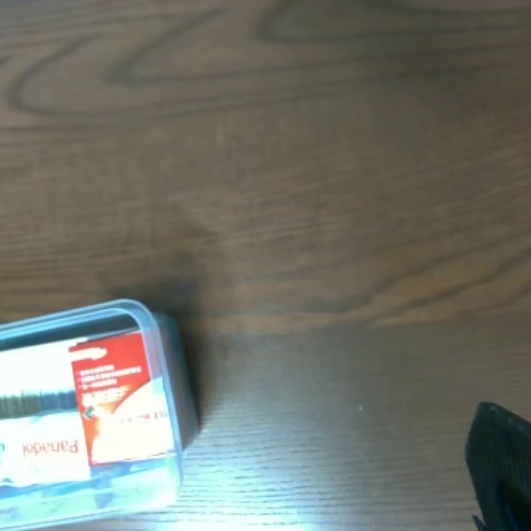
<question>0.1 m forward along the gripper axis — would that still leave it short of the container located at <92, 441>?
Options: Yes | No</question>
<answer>Yes</answer>
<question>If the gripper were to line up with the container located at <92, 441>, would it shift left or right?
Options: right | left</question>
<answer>left</answer>
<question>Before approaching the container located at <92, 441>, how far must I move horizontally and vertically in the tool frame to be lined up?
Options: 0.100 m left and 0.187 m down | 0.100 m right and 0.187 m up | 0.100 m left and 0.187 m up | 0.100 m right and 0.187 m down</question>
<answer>0.100 m left and 0.187 m down</answer>
